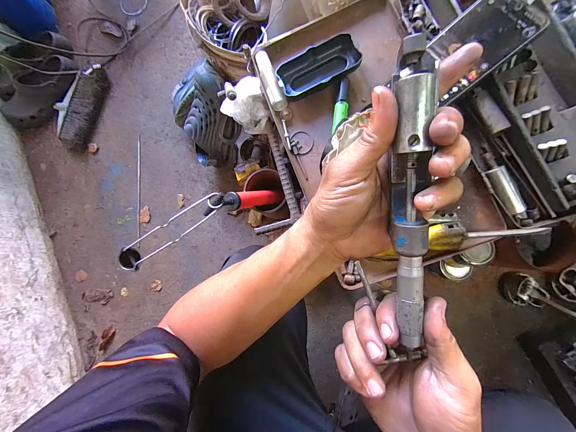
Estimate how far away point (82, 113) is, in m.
0.751
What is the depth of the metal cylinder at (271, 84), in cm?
35.2
